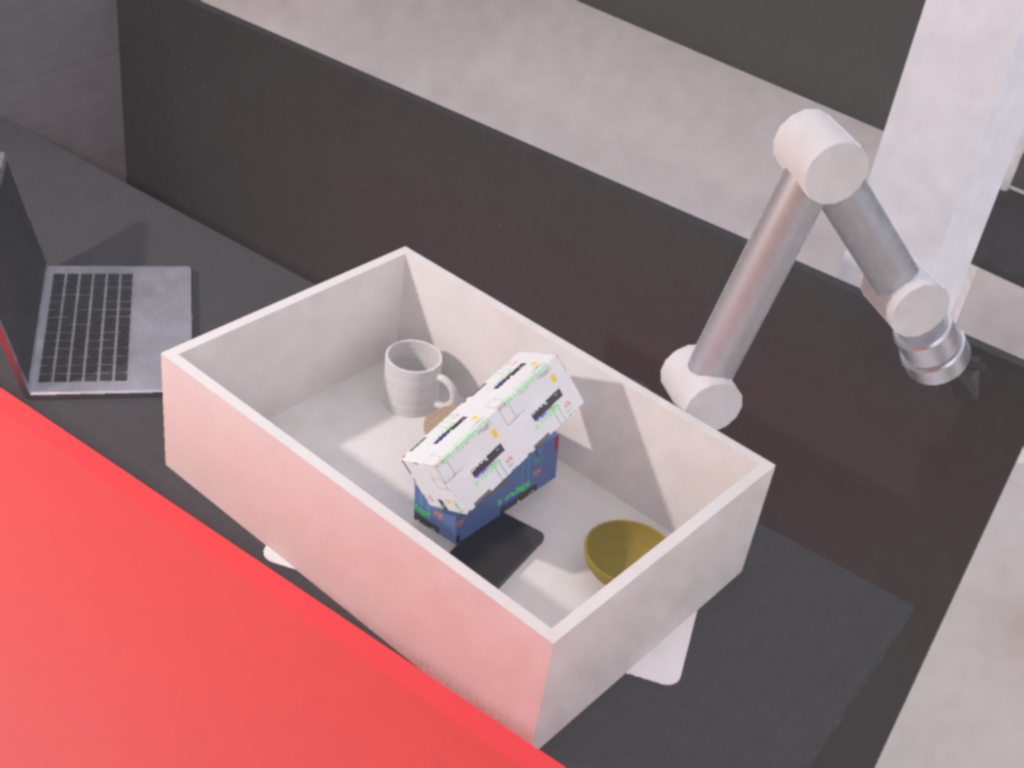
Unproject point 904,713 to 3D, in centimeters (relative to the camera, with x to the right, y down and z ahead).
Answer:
(74.7, 62.7, 246.7)

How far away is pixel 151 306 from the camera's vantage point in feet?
6.082

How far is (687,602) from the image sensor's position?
1476 millimetres

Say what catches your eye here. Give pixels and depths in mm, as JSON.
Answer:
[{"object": "laptop", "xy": [84, 315], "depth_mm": 1814}, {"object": "mug", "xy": [414, 386], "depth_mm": 1706}]

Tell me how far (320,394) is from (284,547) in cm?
31.6

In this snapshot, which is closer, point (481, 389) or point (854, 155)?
point (854, 155)

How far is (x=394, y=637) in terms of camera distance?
1.405 meters

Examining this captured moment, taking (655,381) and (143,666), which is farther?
(655,381)

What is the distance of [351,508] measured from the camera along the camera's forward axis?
1.363 m

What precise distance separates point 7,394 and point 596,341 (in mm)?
1104

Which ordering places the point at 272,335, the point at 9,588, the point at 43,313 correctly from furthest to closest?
the point at 43,313, the point at 272,335, the point at 9,588

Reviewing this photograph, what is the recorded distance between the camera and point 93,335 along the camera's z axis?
1780 mm

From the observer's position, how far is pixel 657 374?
2041 mm

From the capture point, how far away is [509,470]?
1491 millimetres

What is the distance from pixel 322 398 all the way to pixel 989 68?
1.253 meters

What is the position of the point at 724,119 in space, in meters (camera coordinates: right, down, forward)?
(0.752, -0.937, 4.589)

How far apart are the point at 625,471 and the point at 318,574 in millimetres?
412

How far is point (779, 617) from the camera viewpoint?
1.526m
